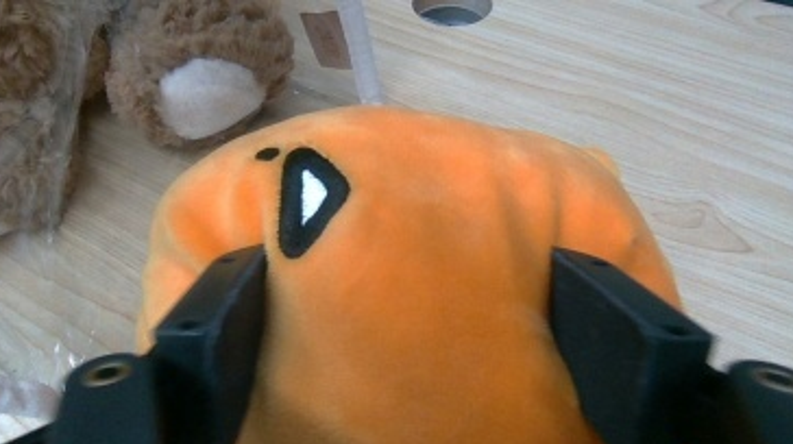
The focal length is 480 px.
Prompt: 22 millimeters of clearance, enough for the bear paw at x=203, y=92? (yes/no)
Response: No

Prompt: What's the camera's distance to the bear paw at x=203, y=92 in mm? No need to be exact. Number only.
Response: 203

